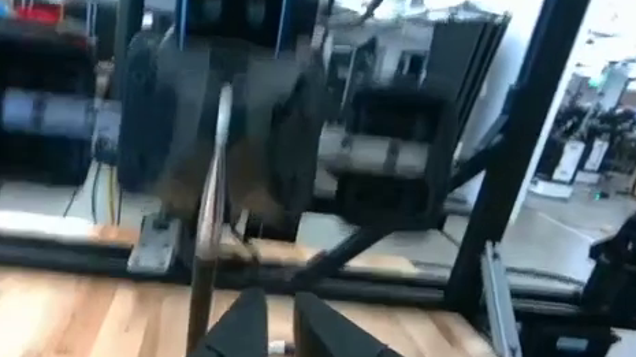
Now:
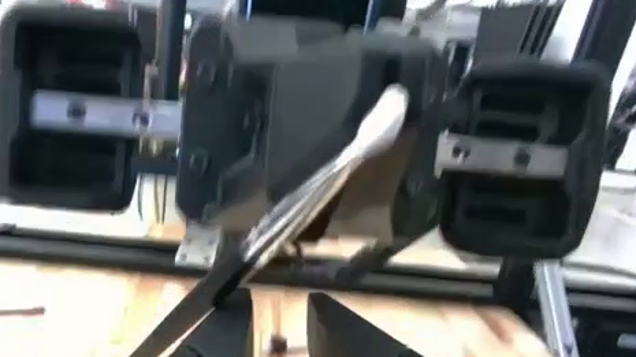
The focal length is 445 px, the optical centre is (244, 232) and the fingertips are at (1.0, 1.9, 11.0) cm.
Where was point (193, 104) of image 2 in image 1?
[130, 109]
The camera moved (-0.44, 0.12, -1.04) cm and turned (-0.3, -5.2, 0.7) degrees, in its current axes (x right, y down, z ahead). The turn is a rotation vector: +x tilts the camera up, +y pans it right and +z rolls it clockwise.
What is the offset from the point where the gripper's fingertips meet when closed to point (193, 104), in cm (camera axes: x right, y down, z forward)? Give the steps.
Same point in image 1: (130, 109)
Lens distortion: small
Corrected for the turn = (130, 109) rotated by (0.3, 5.2, -0.7) degrees = (171, 110)
Shift in x = 171 − 193 = -22 px
Pixels from centre = 171 − 244 = -73 px
Depth = (focal length × move right − pixels from centre × move ahead) ÷ shift = (445 × (-0.44) − (-73) × (-1.04)) ÷ (-22) = (-195.8 − 75.92) ÷ (-22) = -271.72 ÷ (-22) = 12.4 cm
Right of the camera = (x − centre x) × depth ÷ focal length = (193 − 244) × 12.4 ÷ 445 = -1.4 cm
Down from the camera = (y − centre y) × depth ÷ focal length = (104 − 232) × 12.4 ÷ 445 = -3.6 cm
Offset = (right, down, depth) − fingertips = (-1.4, -3.6, 12.4) − (1.0, 1.9, 11.0) = (-2.4, -5.5, 1.4) cm
Between the fingers? no
